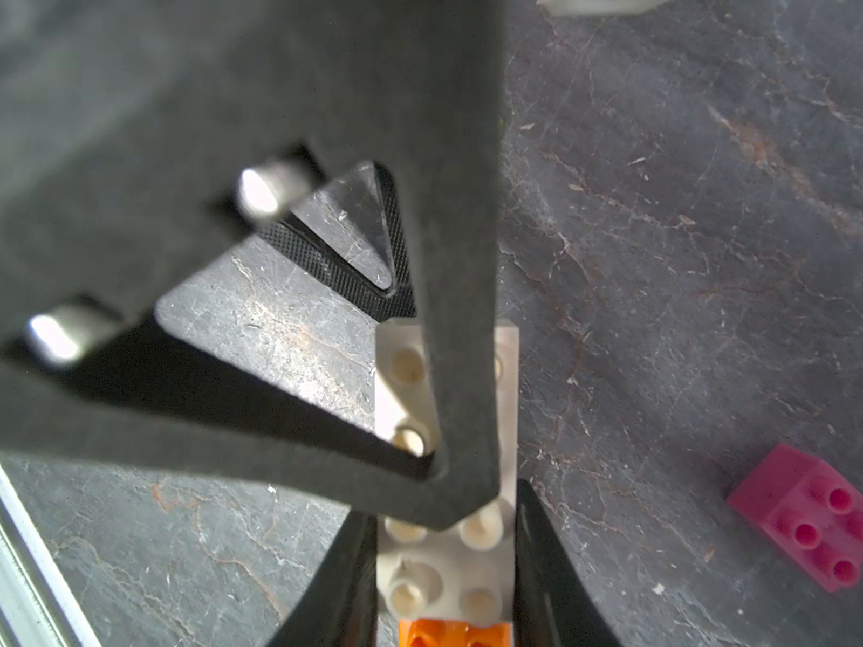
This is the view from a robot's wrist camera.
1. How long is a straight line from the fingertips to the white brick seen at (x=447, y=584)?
15 millimetres
